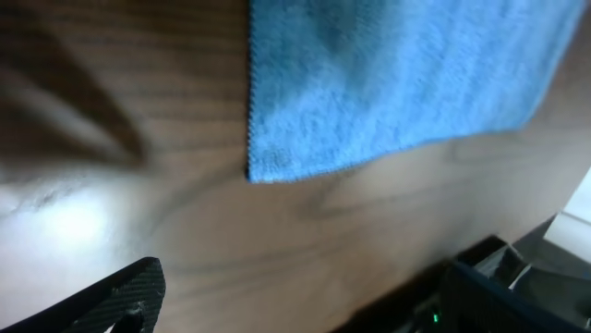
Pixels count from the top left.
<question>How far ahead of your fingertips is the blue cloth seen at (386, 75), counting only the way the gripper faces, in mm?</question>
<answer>89 millimetres</answer>
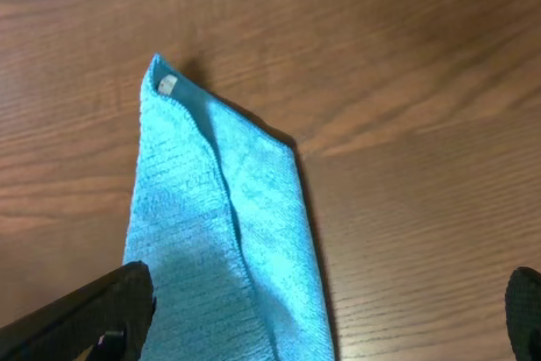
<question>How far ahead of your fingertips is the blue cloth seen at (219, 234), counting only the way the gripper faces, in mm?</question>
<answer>170 millimetres</answer>
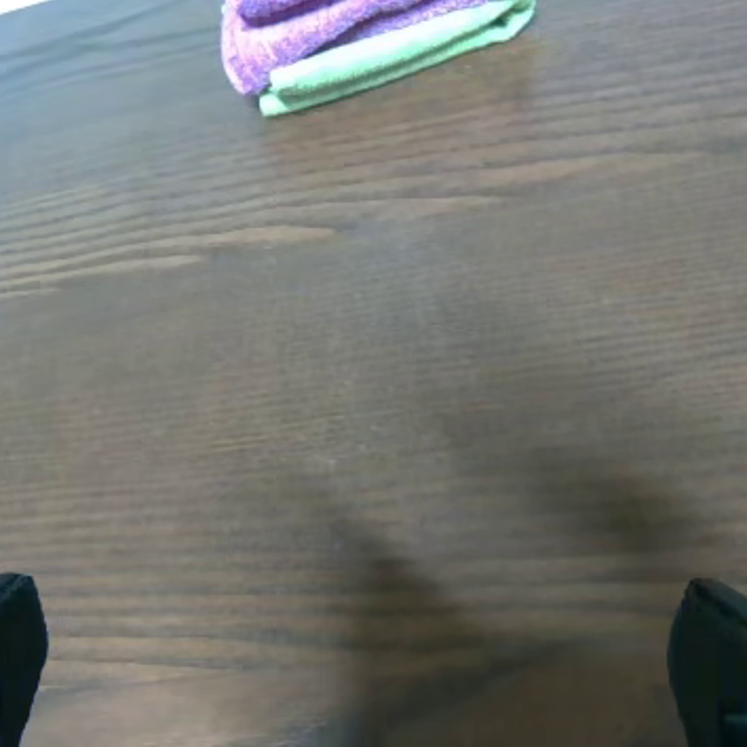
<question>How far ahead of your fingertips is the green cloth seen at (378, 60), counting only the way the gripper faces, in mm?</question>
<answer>308 millimetres</answer>
